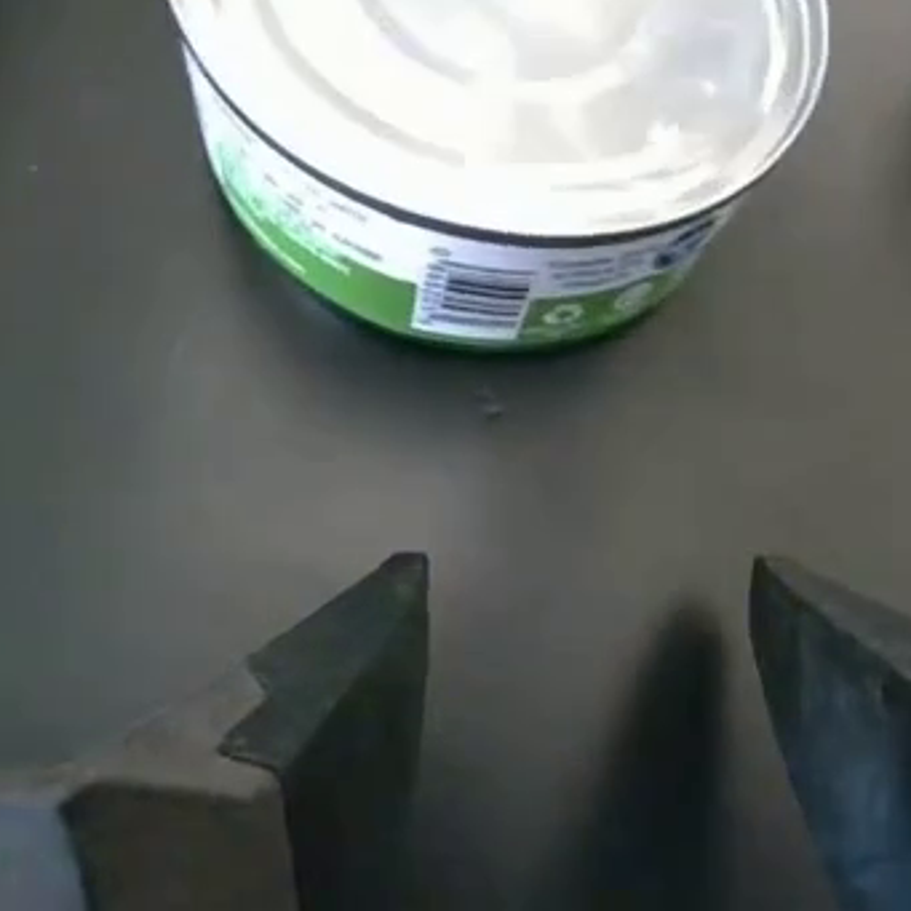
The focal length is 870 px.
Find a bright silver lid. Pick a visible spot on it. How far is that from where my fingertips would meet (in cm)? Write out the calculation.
Where the fingertips would meet: at (595, 589), depth: about 11.0 cm
Bright silver lid: at (535, 92), depth: about 9.7 cm
Forward = object depth - fingertip depth = 9.7 - 11.0 = -1.3 cm
Right of the fingertips: about -0.8 cm
Down from the fingertips: about -5.8 cm
Straight-line distance = sqrt(forward^2 + right^2 + down^2) = sqrt((-1.3)^2 + (-0.8)^2 + (-5.8)^2) = 6.0 cm
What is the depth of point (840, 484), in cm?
12.9
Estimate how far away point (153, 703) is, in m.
0.099
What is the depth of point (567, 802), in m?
0.108
